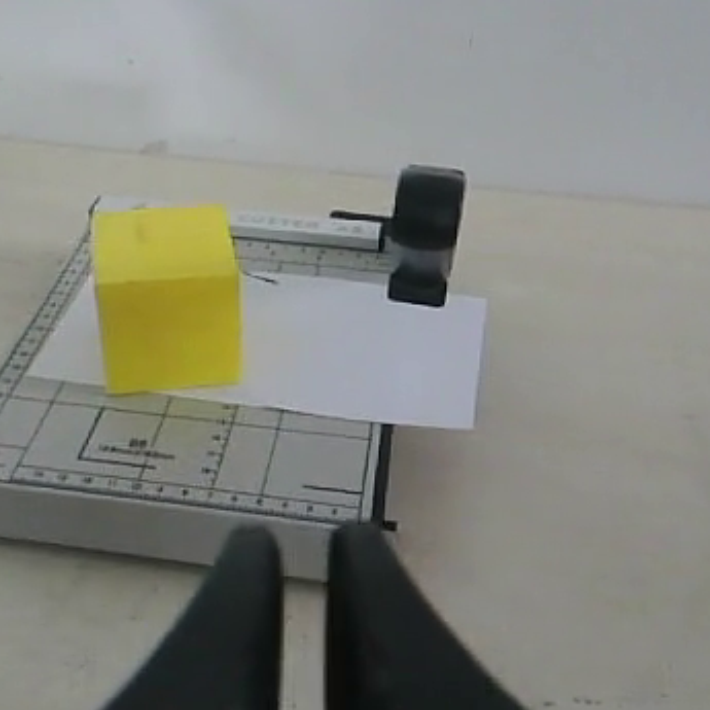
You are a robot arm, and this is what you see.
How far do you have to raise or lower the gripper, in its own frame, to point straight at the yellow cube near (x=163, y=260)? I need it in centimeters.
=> 5.2 centimeters down
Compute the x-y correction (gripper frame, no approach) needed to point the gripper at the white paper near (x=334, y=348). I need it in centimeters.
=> 1.6 centimeters right / 10.5 centimeters down
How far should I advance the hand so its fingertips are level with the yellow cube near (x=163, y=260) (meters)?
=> 0.310 meters
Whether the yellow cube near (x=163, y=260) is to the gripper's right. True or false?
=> False
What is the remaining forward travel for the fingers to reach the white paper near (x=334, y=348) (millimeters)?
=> 342 millimeters
